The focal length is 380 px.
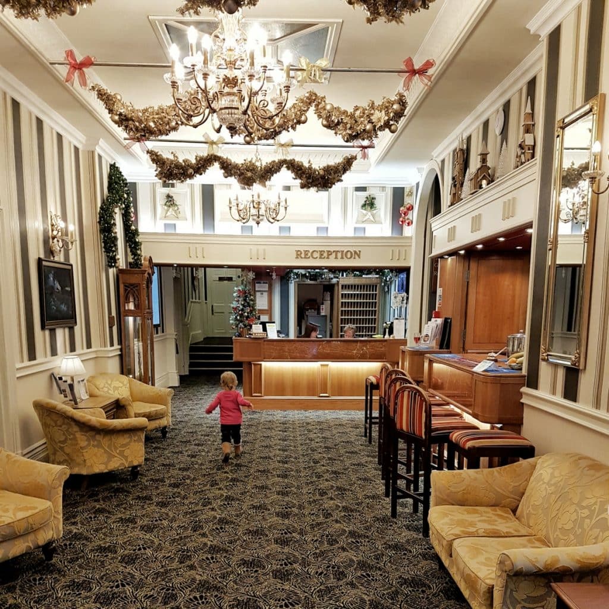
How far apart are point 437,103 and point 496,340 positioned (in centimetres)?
286

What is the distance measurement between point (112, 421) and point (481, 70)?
4.67 meters

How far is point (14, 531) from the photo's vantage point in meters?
2.34

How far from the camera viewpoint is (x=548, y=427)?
2.69 metres

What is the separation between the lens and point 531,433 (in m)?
2.87

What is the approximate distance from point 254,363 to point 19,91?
4.52 m

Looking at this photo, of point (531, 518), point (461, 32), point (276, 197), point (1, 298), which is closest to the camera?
point (531, 518)

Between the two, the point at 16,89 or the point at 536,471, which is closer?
the point at 536,471

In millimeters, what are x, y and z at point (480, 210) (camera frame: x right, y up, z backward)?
(1868, 992, -4027)

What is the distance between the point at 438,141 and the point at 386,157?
2.86ft

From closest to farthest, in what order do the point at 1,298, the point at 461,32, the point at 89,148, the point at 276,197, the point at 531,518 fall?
the point at 531,518
the point at 461,32
the point at 1,298
the point at 89,148
the point at 276,197

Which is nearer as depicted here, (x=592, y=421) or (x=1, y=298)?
(x=592, y=421)

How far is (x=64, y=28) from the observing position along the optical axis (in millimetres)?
3500

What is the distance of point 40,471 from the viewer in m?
2.67

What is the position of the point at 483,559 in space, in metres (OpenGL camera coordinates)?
(0.91, -1.29, -1.93)

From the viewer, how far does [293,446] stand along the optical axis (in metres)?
4.80

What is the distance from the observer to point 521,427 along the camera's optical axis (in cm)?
309

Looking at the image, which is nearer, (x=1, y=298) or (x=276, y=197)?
(x=1, y=298)

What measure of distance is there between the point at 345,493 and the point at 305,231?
472cm

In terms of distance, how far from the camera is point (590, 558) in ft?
5.40

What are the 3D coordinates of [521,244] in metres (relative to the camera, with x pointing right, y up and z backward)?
(2.44, 0.67, -4.26)

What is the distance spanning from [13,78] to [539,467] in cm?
541

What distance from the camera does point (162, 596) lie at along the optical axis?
2.33 metres
